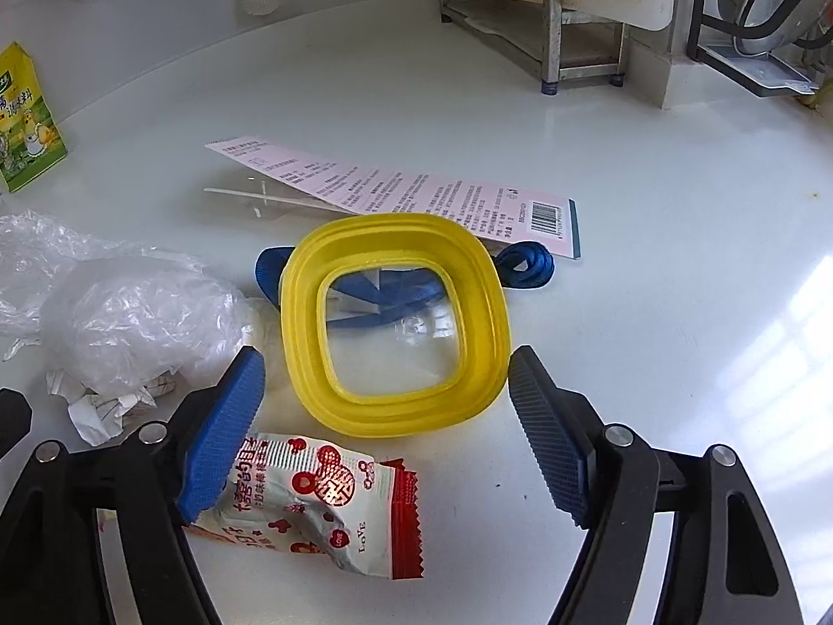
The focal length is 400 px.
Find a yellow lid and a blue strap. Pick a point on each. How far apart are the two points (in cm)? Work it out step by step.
Yellow lid: at (357, 243), depth ~ 13.6 cm
Blue strap: at (525, 264), depth ~ 14.6 cm
Difference across the image ~ 6.4 cm
Depth difference = 14.6 - 13.6 = 1.0 cm
Straight-line distance = sqrt(difference across the image**2 + depth difference**2) = sqrt(6.4**2 + 1.0**2) = 6.5 cm
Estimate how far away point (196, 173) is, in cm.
25.8
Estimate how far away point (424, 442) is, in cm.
12.4
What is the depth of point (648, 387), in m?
0.12
